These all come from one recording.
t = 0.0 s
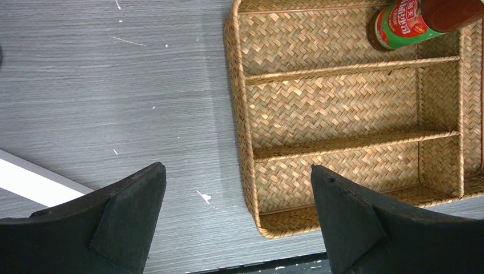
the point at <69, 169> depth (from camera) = 287 millimeters
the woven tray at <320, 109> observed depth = 317 millimeters
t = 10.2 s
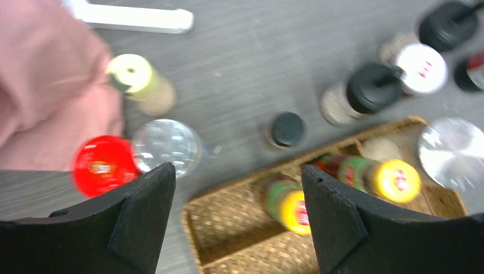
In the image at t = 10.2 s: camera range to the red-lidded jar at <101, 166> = 240 millimeters
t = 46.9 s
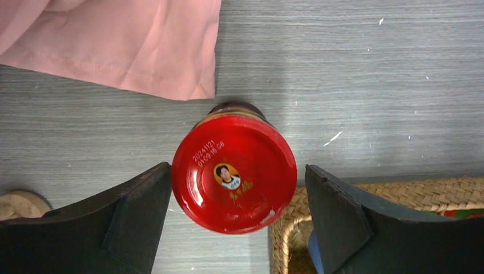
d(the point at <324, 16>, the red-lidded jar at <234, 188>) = 200 millimeters
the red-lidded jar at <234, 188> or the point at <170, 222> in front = the red-lidded jar at <234, 188>
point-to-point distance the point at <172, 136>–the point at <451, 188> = 283 millimeters
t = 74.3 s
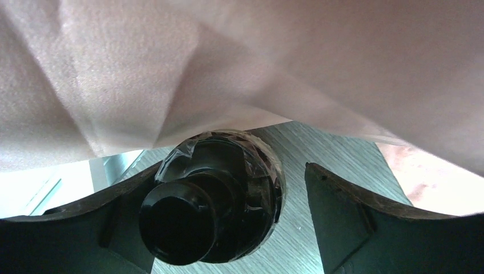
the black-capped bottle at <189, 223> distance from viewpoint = 83 millimeters
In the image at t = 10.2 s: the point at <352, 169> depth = 235 millimeters
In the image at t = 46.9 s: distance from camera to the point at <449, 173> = 273 millimeters
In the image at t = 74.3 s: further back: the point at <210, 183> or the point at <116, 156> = the point at <116, 156>
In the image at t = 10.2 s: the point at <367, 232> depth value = 72 millimeters
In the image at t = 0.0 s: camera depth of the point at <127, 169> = 296 millimeters
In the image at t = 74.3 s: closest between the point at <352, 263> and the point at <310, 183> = the point at <352, 263>
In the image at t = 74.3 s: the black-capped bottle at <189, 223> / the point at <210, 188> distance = 15 millimeters
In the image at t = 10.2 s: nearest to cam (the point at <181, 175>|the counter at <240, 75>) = the point at <181, 175>
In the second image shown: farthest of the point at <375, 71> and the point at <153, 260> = the point at <375, 71>
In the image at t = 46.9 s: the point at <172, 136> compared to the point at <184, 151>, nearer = the point at <184, 151>
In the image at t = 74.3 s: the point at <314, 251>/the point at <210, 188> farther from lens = the point at <314, 251>
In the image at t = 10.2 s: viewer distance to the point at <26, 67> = 231 millimeters
